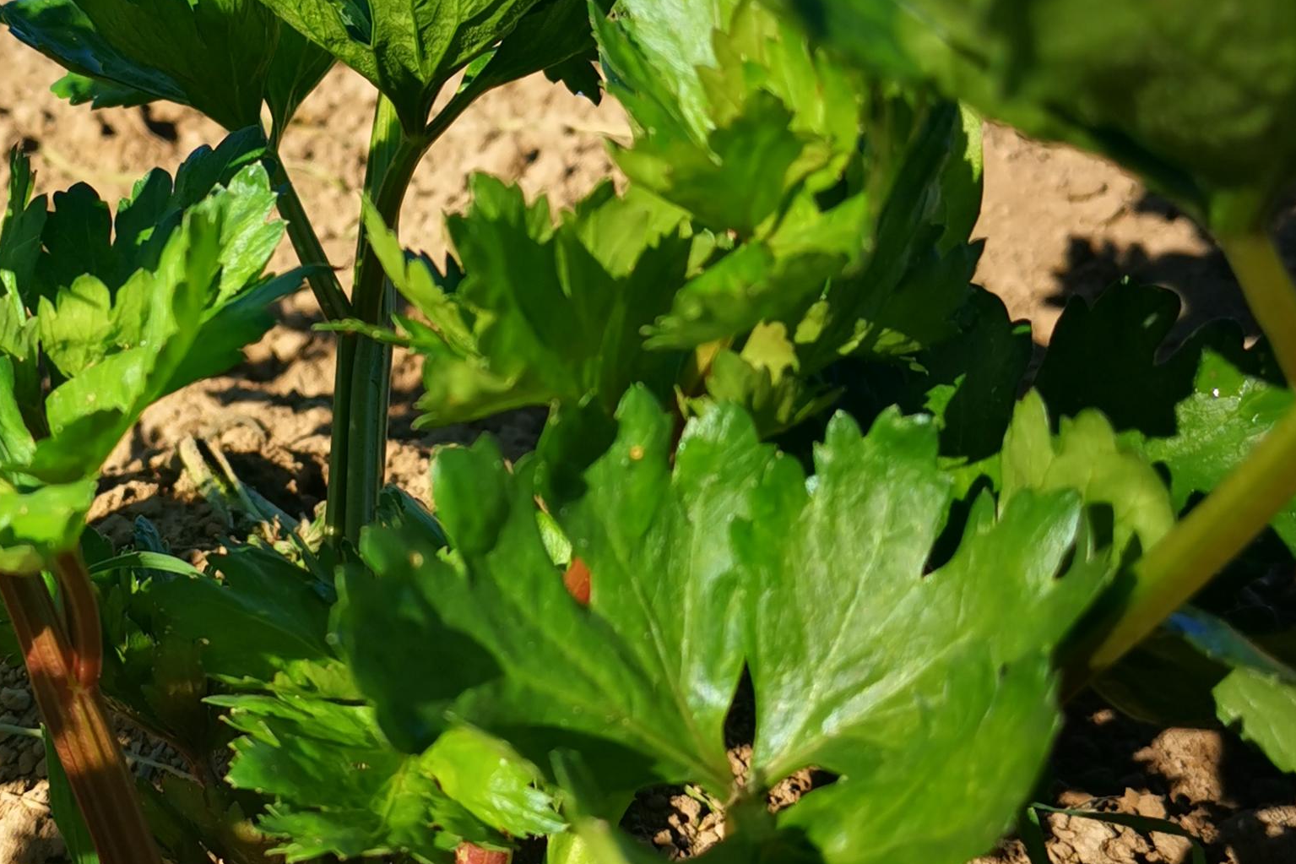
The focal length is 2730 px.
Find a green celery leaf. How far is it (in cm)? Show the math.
Location: (566, 645)
Edge pixels: (370, 697), (796, 484)
Apparent size = sqrt((796 - 370)^2 + (697 - 484)^2) = 476 px
Physical size ≈ 6.7 cm
Depth = focal length * physical size / apparent size = 2730 * 6.7 / 476 = 38.4 cm
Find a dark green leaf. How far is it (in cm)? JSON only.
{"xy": [186, 2], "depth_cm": 47.9}
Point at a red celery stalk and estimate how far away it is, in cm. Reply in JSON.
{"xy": [64, 726], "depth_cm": 45.3}
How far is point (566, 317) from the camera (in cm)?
39.8
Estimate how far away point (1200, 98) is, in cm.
32.8
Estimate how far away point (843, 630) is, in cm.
39.0
